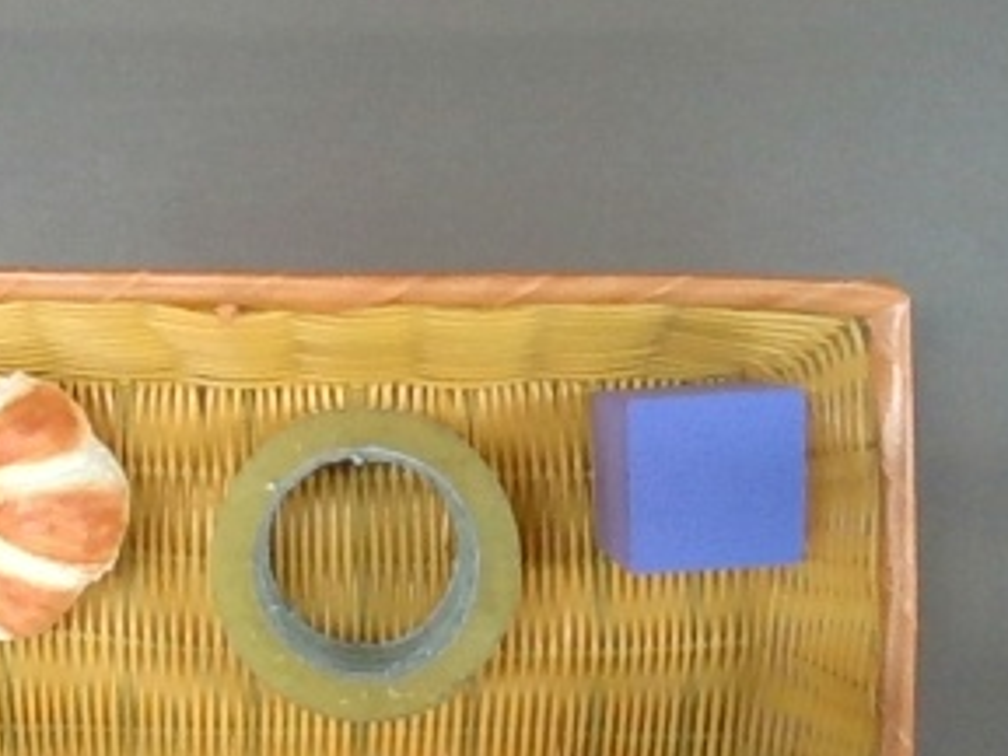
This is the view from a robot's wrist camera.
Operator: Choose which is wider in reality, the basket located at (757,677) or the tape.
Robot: the basket
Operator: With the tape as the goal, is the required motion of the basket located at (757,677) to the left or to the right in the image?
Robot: left
